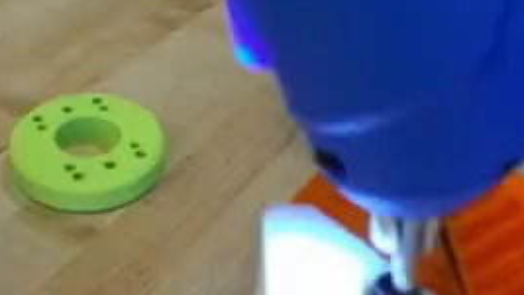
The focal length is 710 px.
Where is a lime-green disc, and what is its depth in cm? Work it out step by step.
Pixel: (87, 140)
Edge pixels: (8, 152), (163, 152)
Size in pixels = 163 - 8 = 155 px
Real size ≈ 8.6 cm
Depth = focal length · real size / size in pixels = 710 · 8.6 / 155 = 39.4 cm
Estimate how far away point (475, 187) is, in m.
0.10
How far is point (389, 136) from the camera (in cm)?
9.0
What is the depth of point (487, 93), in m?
0.09
